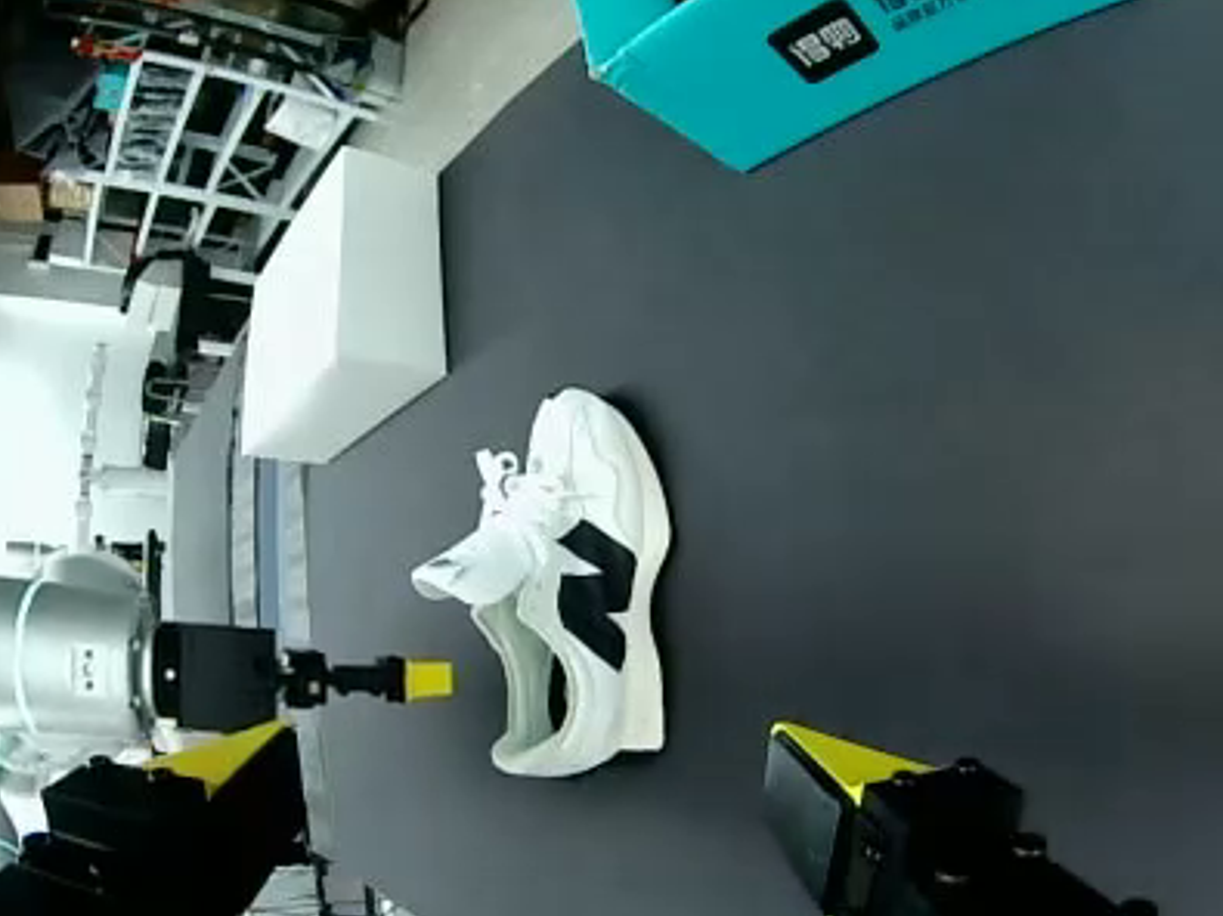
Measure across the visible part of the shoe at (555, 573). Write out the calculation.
True size ≈ 24.2 cm
Endpoints: (503, 455), (635, 751)
Apparent size = √((635 - 503)² + (751 - 455)²) = 324 px
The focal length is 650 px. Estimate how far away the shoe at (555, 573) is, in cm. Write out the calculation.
Depth = focal length × true size / apparent size = 650 × 24.2 / 324 = 48.5 cm
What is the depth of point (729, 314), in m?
0.440
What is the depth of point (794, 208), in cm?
39.7
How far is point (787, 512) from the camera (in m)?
0.397
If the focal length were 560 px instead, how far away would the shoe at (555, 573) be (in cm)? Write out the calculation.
Depth = focal length × true size / apparent size = 560 × 24.2 / 324 = 41.8 cm
